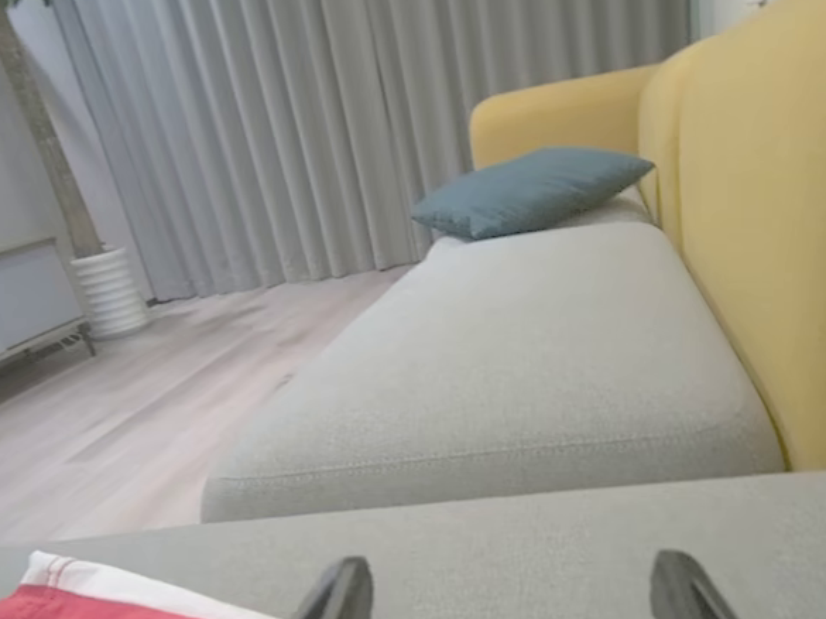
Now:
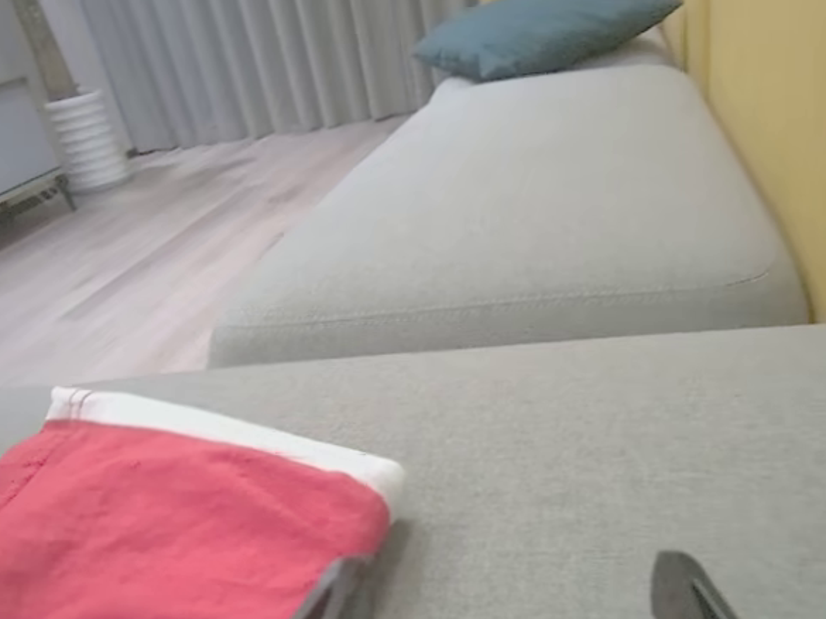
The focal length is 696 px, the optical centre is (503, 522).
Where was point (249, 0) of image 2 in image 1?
[264, 169]
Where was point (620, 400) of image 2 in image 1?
[587, 562]
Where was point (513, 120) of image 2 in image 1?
[499, 277]
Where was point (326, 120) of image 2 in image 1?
[334, 271]
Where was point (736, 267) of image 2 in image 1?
[707, 414]
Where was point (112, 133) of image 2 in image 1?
[134, 285]
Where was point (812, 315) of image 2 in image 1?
[785, 459]
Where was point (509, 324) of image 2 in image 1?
[490, 473]
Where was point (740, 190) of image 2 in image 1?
[709, 339]
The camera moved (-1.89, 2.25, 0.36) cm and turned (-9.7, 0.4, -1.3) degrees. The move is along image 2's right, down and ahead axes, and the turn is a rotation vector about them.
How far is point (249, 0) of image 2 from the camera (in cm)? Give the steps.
Match in image 1: (264, 169)
Lens distortion: too large to triangulate
Estimated depth ≈ 318.0 cm
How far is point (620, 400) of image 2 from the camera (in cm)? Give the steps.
Match in image 1: (587, 562)
Lens distortion: small
With the camera's turn undone = (587, 562) rotated by (9.7, -0.4, 1.3) degrees = (583, 446)
Parallax in y = 446 − 400 = 46 px
Pixels from centre = 446 − 522 = -76 px
Depth = (focal length × move down − pixels from centre × move ahead) ÷ parallax = (696 × 2.25 − (-76) × 0.36) ÷ 46 = (1566 − (-27.36)) ÷ 46 = 1593.36 ÷ 46 = 34.6 cm
